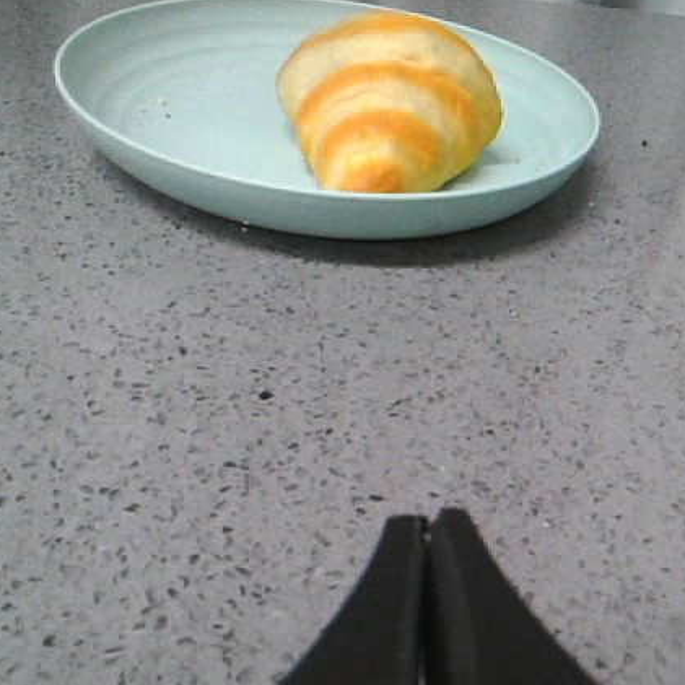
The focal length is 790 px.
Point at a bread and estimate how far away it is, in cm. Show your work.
Position in the image: (389, 100)
Edge pixels: (300, 143), (484, 64)
Apparent size = sqrt((484 - 300)**2 + (143 - 64)**2) = 200 px
True size ~ 7.4 cm
Distance from the camera = focal length * true size / apparent size = 790 * 7.4 / 200 = 29.2 cm
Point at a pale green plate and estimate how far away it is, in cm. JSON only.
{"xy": [168, 80], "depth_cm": 33.8}
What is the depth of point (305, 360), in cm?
21.4
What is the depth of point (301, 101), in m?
0.282
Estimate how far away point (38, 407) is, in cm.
18.7
